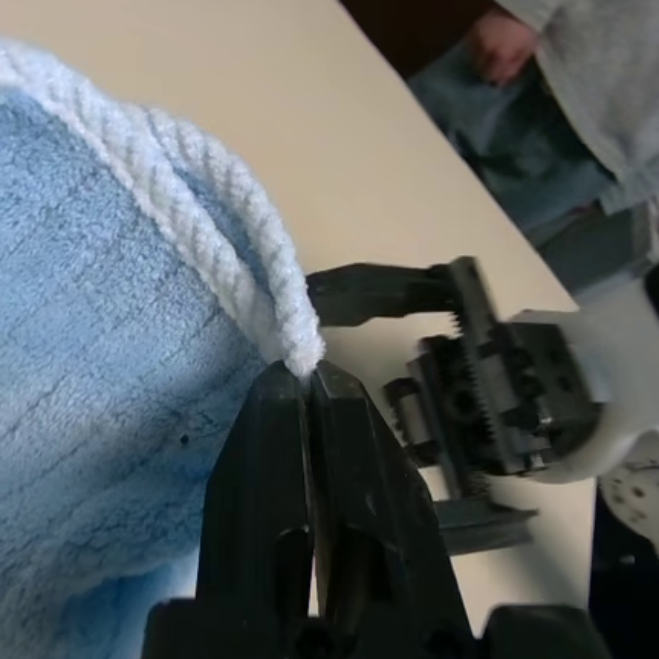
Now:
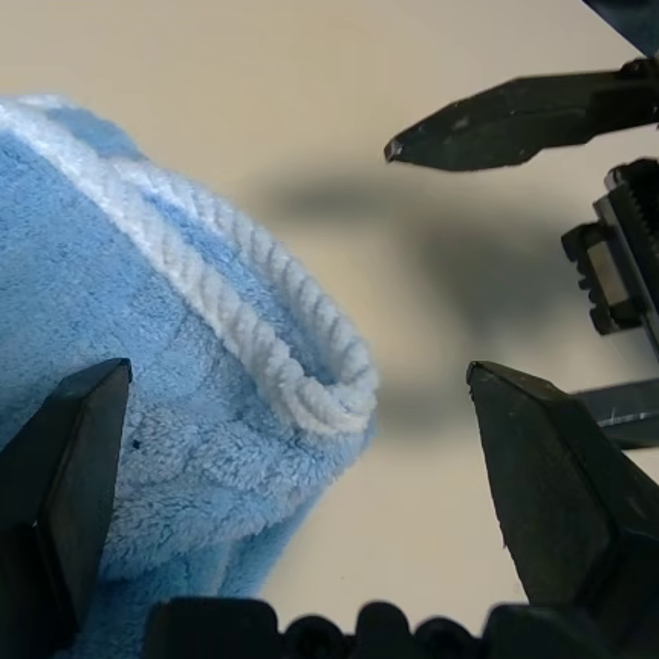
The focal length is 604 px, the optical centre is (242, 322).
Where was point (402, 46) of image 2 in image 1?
[308, 182]
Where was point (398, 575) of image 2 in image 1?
hidden
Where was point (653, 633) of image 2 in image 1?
on the gripper
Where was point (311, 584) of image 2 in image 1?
hidden
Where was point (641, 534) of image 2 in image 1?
on the gripper
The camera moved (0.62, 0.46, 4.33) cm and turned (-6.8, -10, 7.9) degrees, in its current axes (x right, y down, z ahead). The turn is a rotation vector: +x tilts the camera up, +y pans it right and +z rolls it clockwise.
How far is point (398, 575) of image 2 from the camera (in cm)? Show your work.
Match in image 1: hidden, so can't triangulate
Estimated depth ≈ 19.2 cm
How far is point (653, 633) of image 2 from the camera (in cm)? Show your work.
Match in image 1: it moves with the camera, so can't triangulate
Estimated depth ≈ 6.9 cm
